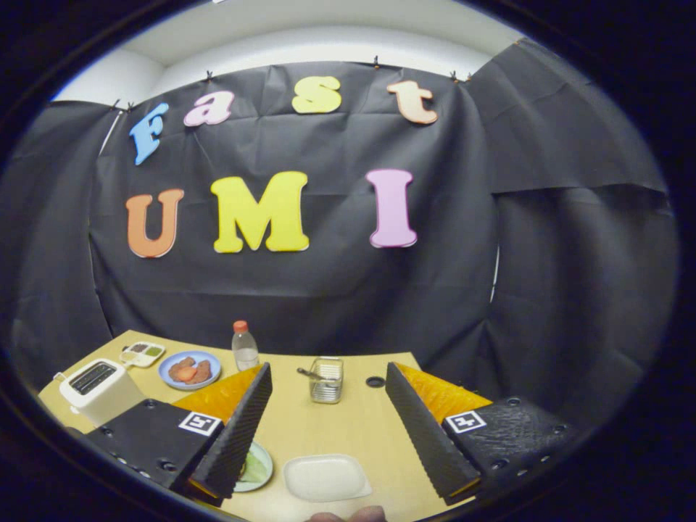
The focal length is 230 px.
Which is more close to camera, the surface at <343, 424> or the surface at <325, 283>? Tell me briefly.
The surface at <343, 424>, I think.
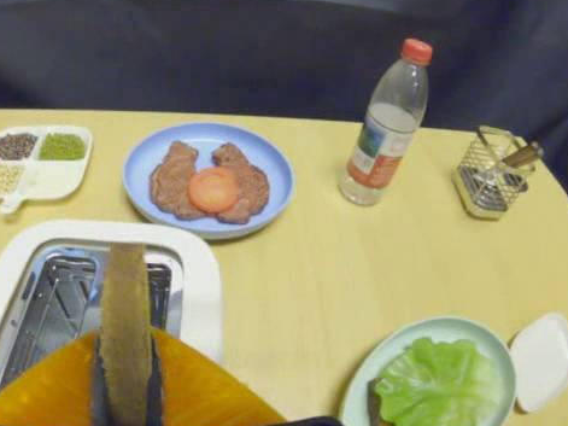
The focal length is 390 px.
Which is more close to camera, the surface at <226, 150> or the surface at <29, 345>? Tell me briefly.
The surface at <29, 345>, I think.
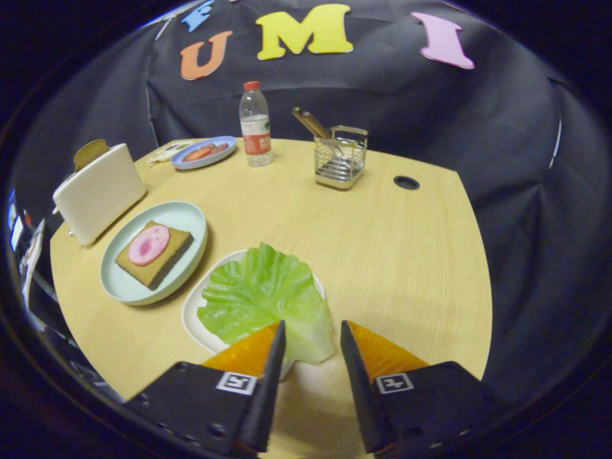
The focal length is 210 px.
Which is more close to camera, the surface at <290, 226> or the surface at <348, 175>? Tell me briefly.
The surface at <290, 226>, I think.
